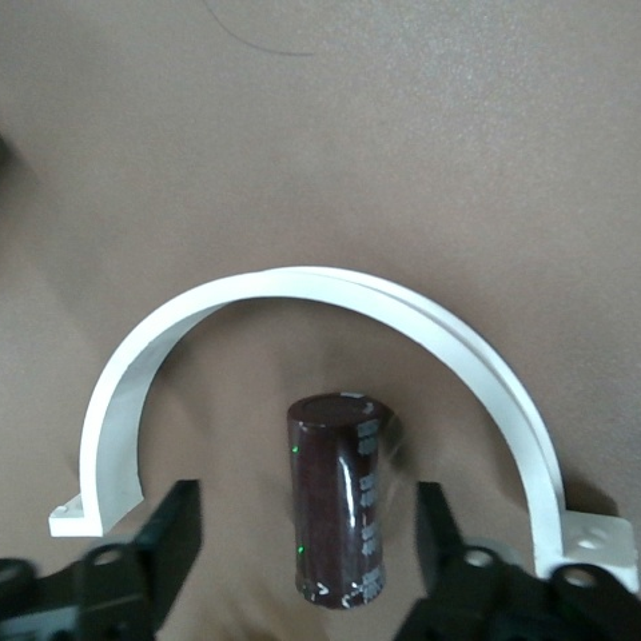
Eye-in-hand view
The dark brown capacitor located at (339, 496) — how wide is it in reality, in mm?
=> 25 mm
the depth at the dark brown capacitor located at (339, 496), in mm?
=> 146 mm
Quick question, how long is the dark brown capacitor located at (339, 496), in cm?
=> 6.4 cm
